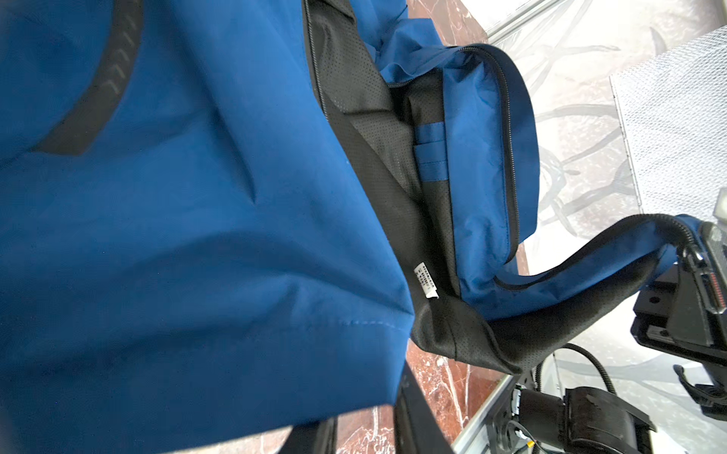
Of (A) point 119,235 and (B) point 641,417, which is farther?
(B) point 641,417

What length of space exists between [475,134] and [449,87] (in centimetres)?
4.6

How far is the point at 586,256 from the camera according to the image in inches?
8.95

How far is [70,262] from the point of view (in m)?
0.083

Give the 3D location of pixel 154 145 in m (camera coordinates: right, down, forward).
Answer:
(-0.072, -0.026, 0.089)

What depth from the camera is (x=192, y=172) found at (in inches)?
3.70

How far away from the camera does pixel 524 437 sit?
0.385 meters

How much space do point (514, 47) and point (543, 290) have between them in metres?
0.708

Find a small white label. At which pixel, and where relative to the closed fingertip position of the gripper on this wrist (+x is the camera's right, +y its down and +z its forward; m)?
(426, 280), offset (0.070, 0.004, 0.177)

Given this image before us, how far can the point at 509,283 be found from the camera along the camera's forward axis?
0.275 metres

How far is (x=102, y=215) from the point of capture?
0.276 feet

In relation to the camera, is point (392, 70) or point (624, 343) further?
point (624, 343)

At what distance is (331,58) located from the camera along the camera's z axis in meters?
0.204

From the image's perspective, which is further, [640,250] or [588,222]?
[588,222]

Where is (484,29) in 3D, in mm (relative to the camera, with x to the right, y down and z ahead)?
(333, -499, 693)

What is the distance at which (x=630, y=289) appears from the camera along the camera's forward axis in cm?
21.0

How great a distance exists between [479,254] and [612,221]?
1.708 feet

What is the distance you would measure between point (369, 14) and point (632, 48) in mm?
628
